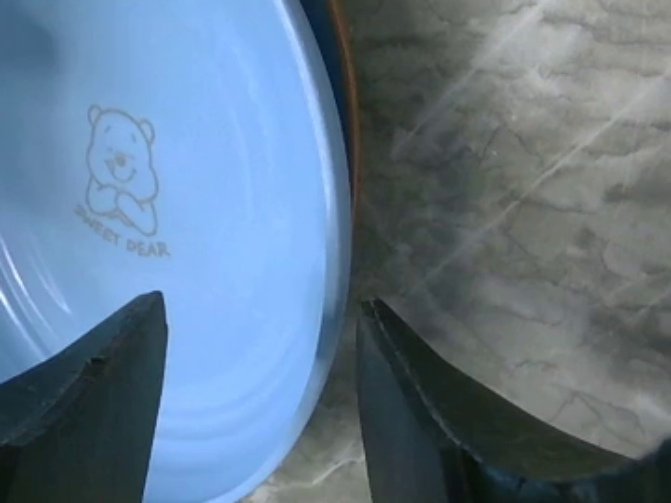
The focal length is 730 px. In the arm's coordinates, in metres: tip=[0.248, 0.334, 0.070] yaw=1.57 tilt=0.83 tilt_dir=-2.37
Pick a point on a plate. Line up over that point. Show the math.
Plate: pixel (112, 123)
Going straight down, the gripper lands at: (395, 241)
Offset right in the image ~ -0.089 m
Offset up in the image ~ 0.024 m
Image right, in the arm's axes = (cos(yaw), sin(yaw)) = (cos(1.57), sin(1.57)) = (0.001, 1.000)
Image up, in the arm's axes = (-sin(yaw), cos(yaw)) = (-1.000, 0.001)
Move = offset right * image right + offset up * image up = -0.089 * (0.001, 1.000) + 0.024 * (-1.000, 0.001) = (-0.024, -0.089) m
Goal = tip + move = (0.248, 0.334) + (-0.024, -0.089) = (0.224, 0.245) m
Length of the move = sqrt((-0.024)**2 + (-0.089)**2) = 0.092 m
Already lined up (within 0.02 m)? 0.092 >= 0.02, so no
